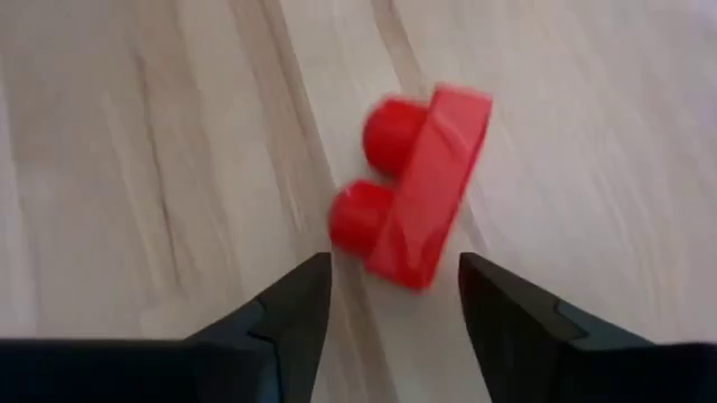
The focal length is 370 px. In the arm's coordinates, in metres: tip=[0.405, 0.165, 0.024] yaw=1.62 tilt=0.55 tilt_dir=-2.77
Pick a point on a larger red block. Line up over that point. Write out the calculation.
Larger red block: pixel (389, 219)
Spot straight below the gripper: (396, 266)
Gap right in the image ~ -0.001 m
Gap up in the image ~ 0.013 m
Image right, in the arm's axes = (cos(yaw), sin(yaw)) = (cos(1.62), sin(1.62)) = (-0.049, 0.999)
Image up, in the arm's axes = (-sin(yaw), cos(yaw)) = (-0.999, -0.049)
Move = gap right * image right + gap up * image up = -0.001 * (-0.049, 0.999) + 0.013 * (-0.999, -0.049) = (-0.013, -0.002) m
Goal = tip + move = (0.405, 0.165) + (-0.013, -0.002) = (0.392, 0.163) m
Distance to move = sqrt((-0.013)**2 + (-0.002)**2) = 0.013 m
Lined up before moving (within 0.02 m)? 0.013 < 0.02, so yes
